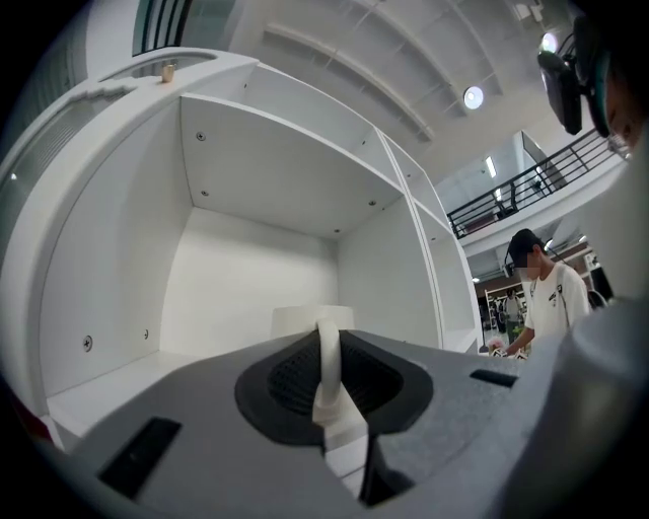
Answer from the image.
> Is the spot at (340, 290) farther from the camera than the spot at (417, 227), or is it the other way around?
The spot at (340, 290).
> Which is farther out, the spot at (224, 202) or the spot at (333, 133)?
The spot at (333, 133).
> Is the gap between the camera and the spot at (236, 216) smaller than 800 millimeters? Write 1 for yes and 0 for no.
1
